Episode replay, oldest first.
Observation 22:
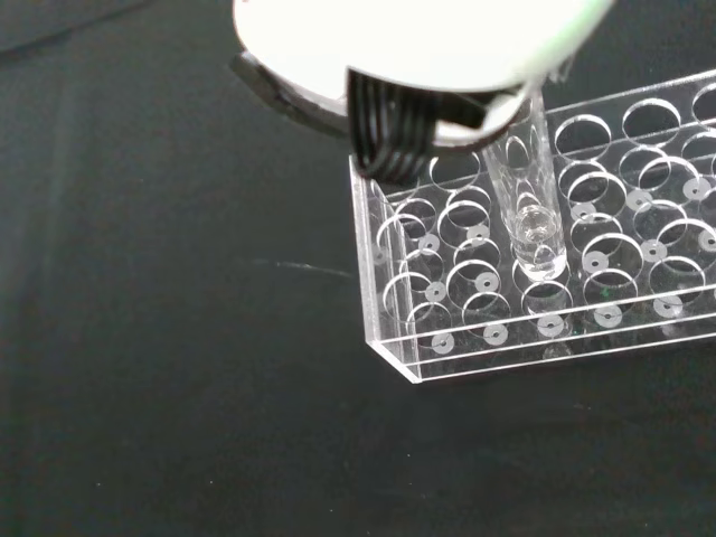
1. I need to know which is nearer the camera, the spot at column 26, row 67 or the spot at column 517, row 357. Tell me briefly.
The spot at column 517, row 357 is nearer the lens.
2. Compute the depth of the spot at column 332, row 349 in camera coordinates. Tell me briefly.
The spot at column 332, row 349 sits about 13 inches away.
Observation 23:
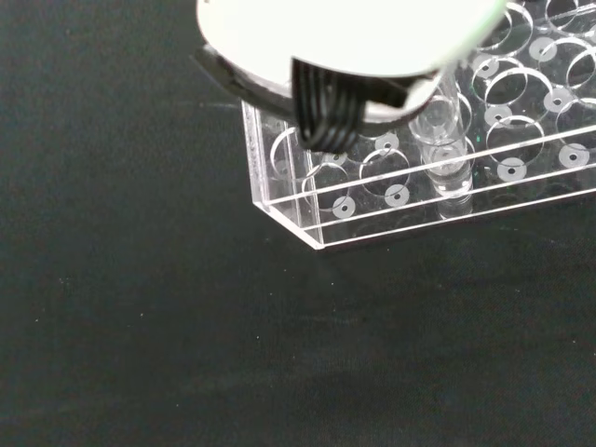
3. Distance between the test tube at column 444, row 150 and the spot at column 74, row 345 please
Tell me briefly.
My estimate is 8 inches.
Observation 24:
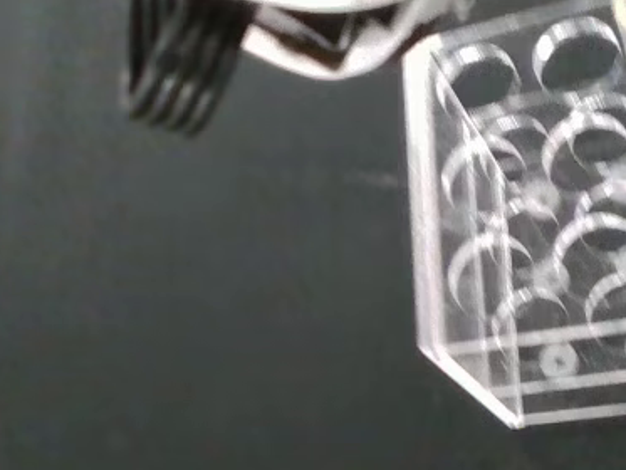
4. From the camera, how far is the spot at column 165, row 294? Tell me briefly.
Approximately 14 inches.
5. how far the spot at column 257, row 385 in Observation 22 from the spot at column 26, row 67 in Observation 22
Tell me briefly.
Looks like 12 inches.
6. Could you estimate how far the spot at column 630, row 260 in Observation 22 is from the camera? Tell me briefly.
It's roughly 12 inches from the lens.
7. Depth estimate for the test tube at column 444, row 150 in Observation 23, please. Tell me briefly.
About 10 inches from the camera.
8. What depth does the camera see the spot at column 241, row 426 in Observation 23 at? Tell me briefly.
The camera is 10 inches from the spot at column 241, row 426 in Observation 23.
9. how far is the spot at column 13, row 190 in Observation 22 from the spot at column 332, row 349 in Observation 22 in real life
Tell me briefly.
Close to 10 inches.
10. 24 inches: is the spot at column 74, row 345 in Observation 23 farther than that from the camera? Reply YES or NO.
NO
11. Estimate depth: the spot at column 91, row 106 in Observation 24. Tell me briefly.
Depth: 16 inches.
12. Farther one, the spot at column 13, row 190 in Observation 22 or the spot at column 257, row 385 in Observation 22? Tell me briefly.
The spot at column 13, row 190 in Observation 22 is further.
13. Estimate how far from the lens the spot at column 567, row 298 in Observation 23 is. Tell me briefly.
Roughly 9 inches from the viewpoint.
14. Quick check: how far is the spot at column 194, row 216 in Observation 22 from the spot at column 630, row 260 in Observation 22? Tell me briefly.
Roughly 9 inches.
